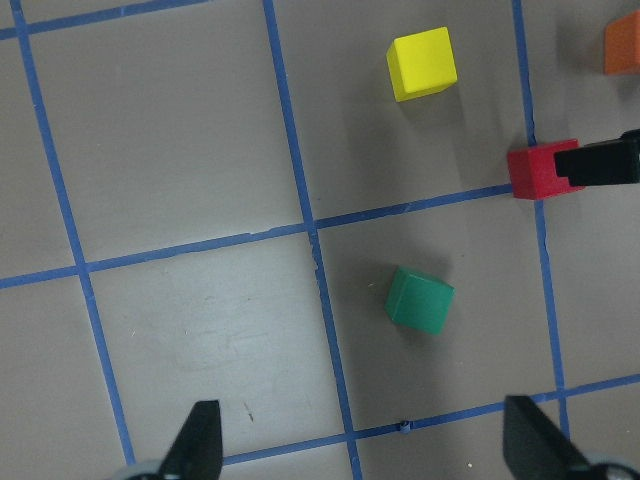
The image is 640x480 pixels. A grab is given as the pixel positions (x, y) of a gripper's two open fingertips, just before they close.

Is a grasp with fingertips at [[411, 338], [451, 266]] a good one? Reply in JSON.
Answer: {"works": true}

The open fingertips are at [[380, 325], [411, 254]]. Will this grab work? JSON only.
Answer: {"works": true}

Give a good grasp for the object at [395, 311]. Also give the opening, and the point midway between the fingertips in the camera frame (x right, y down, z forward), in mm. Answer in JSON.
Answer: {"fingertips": [[380, 316], [450, 276]], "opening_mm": 81, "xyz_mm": [92, 58, 470]}

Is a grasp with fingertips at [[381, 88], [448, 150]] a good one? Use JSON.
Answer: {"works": false, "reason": "slips"}

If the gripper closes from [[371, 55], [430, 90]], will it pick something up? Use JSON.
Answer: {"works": false, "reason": "finger_hits_object"}

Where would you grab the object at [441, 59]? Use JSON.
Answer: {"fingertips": [[406, 24], [425, 112]]}

